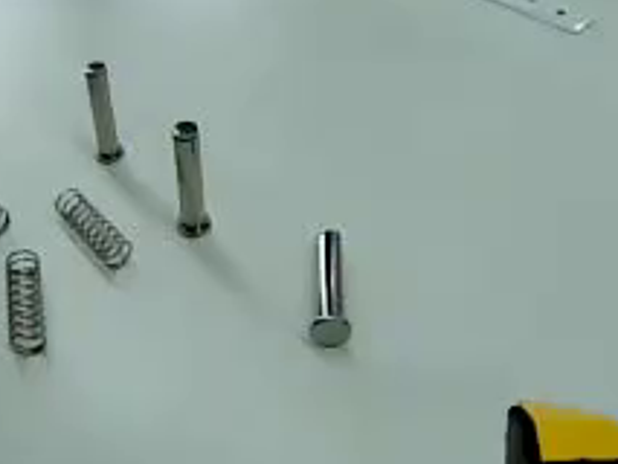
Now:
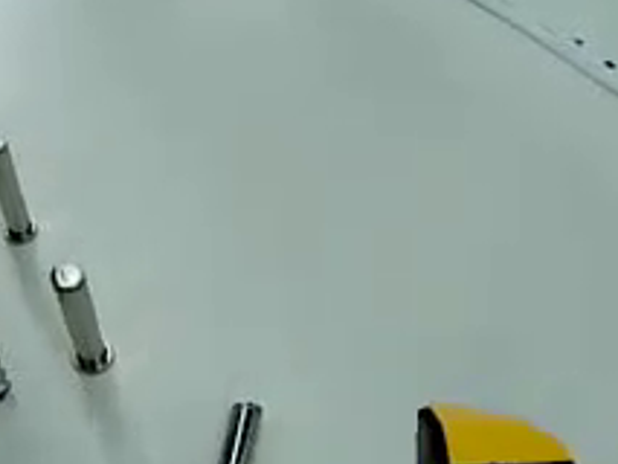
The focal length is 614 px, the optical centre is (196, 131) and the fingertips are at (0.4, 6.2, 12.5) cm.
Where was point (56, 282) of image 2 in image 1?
[178, 139]
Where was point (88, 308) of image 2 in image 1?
[196, 174]
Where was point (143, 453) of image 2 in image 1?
[249, 282]
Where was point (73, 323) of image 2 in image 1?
[185, 186]
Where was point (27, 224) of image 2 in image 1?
[116, 146]
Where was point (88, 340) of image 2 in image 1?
[193, 209]
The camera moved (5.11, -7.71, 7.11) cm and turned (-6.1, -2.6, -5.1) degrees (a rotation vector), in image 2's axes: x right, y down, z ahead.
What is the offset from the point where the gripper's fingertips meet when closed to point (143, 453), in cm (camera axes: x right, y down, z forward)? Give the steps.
Match in image 1: (249, 282)
Lens distortion: too large to triangulate
Depth: about 20.2 cm
Right of the camera: about -1.9 cm
Down from the camera: about 11.8 cm
Offset = (right, down, depth) - fingertips = (-1.9, 11.8, 20.2) - (0.4, 6.2, 12.5) = (-2.3, 5.6, 7.7) cm
Between the fingers? no
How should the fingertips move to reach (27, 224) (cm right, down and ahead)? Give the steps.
Match in image 1: (116, 146)
Lens distortion: small
With the camera's turn undone = (116, 146) rotated by (6.1, 2.6, 5.1) degrees = (146, 75)
Disparity in y = 75 - 224 = -149 px
Pixels from centre = 75 - 131 = -56 px
Depth = (focal length * move down - pixels from centre * move ahead) / disparity = (614 * (-7.71) - (-56) * 7.11) / (-149) = (-4733.94 - (-398.16)) / (-149) = -4335.78 / (-149) = 29.1 cm
Right of the camera: about -8.3 cm
Down from the camera: about 4.6 cm
Offset = (right, down, depth) - fingertips = (-8.3, 4.6, 29.1) - (0.4, 6.2, 12.5) = (-8.7, -1.6, 16.6) cm
Between the fingers? no
